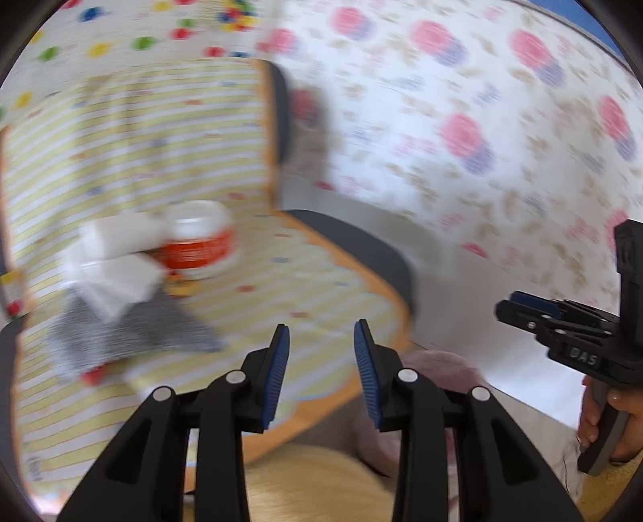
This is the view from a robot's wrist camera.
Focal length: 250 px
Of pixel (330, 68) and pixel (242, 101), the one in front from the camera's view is pixel (242, 101).
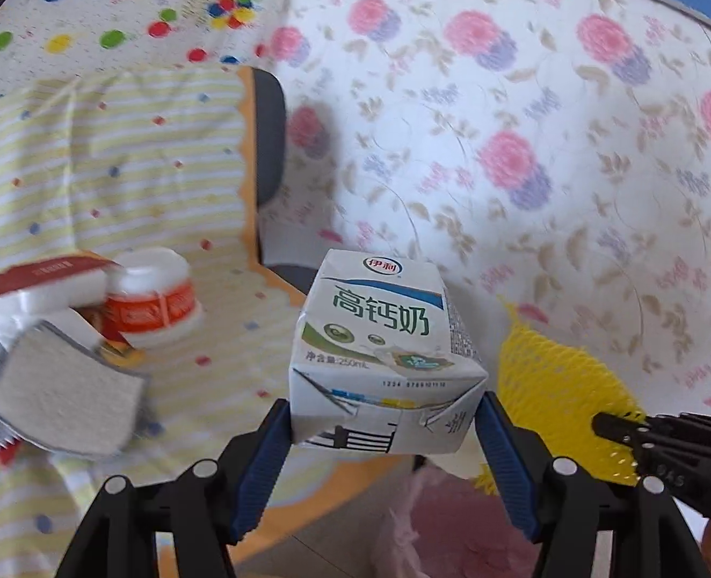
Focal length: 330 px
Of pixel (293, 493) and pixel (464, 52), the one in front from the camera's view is pixel (293, 493).
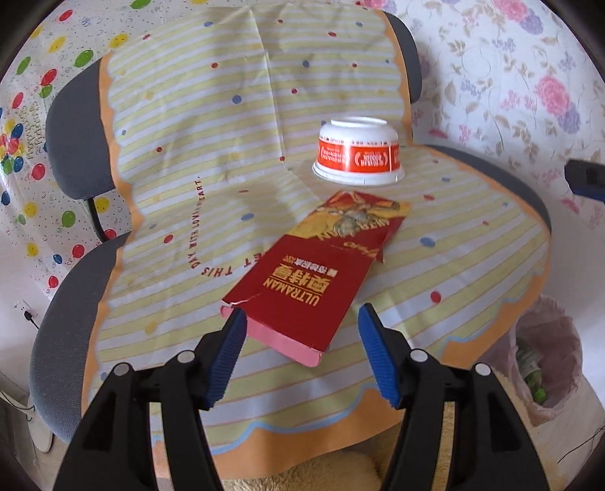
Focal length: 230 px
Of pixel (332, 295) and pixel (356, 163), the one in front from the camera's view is pixel (332, 295).
